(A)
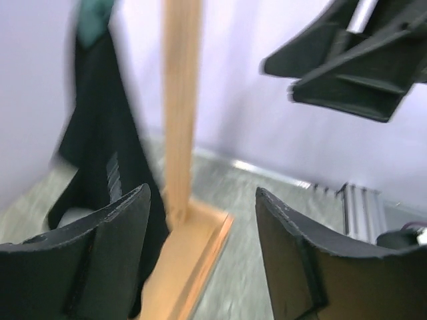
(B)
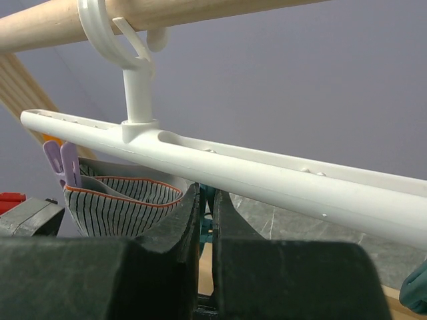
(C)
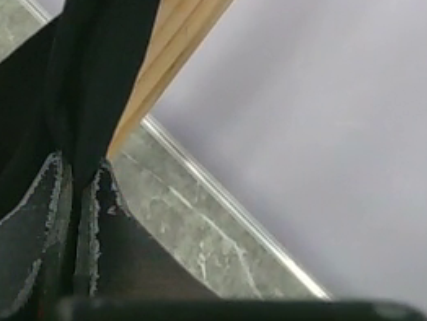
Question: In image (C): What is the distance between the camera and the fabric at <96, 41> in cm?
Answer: 13.6

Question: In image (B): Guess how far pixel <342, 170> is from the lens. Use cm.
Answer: 10.9

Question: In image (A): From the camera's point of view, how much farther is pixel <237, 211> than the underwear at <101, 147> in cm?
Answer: 42.3

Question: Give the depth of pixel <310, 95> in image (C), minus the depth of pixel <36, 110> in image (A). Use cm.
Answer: 13.2

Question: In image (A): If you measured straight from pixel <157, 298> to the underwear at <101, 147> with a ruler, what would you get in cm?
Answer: 35.3

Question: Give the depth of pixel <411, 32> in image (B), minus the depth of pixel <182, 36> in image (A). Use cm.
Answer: 4.8

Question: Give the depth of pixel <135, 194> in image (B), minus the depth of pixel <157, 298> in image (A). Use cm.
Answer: -16.8

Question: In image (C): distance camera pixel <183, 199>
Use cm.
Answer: 68.2

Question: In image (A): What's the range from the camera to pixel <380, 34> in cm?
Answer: 18.0

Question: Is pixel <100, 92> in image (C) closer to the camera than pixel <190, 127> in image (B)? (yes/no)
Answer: yes

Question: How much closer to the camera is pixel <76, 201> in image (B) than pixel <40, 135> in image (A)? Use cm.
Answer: 35.4

